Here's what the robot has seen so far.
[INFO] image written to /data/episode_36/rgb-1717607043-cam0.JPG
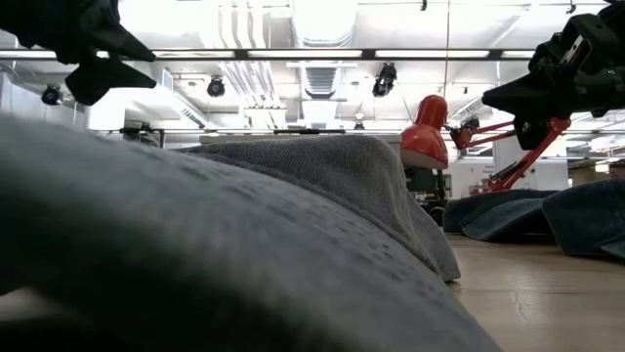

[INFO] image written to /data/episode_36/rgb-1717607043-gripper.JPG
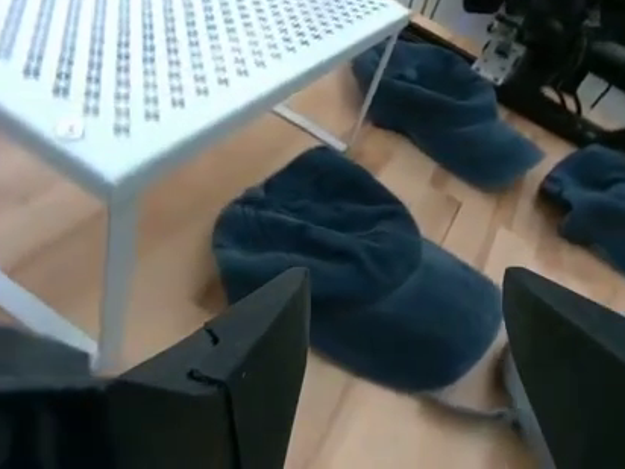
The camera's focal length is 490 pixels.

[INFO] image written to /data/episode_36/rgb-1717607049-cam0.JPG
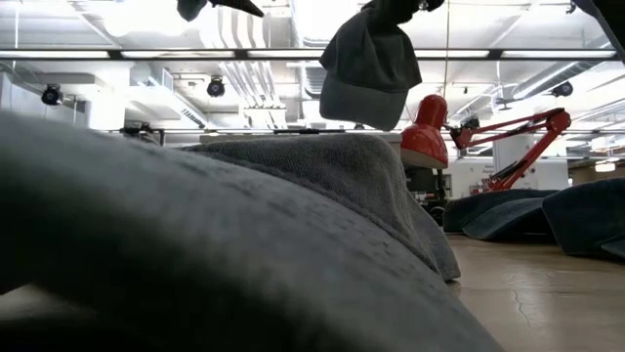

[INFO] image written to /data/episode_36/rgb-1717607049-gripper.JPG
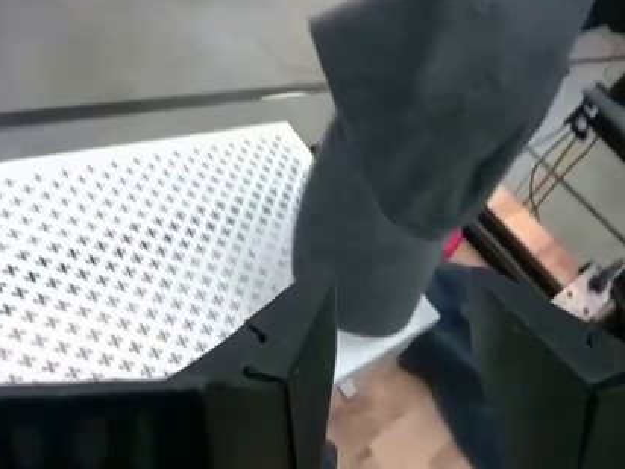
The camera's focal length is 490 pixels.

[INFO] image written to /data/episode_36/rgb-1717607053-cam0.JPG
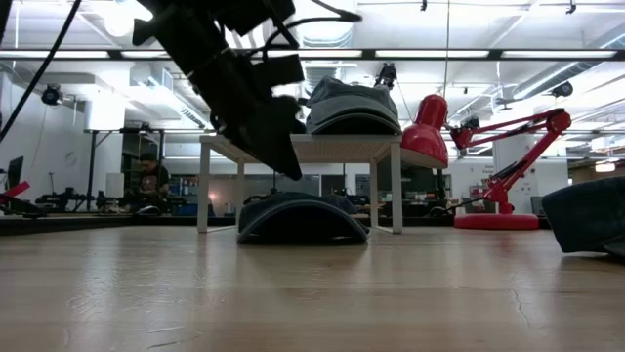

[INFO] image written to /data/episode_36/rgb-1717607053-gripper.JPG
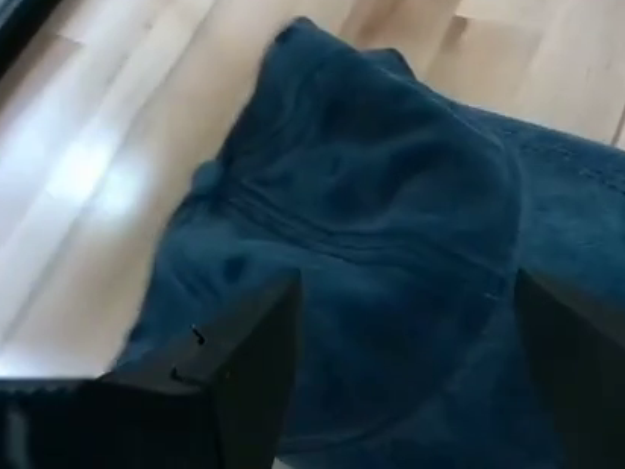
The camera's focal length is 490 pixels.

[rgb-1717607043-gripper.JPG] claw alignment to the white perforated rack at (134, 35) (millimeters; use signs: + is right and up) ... [-117, +50]
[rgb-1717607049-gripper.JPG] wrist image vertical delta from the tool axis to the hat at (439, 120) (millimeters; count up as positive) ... +13
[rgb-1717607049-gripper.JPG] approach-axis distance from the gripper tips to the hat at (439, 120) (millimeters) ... 128
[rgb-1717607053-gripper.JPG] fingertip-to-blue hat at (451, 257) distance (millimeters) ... 31
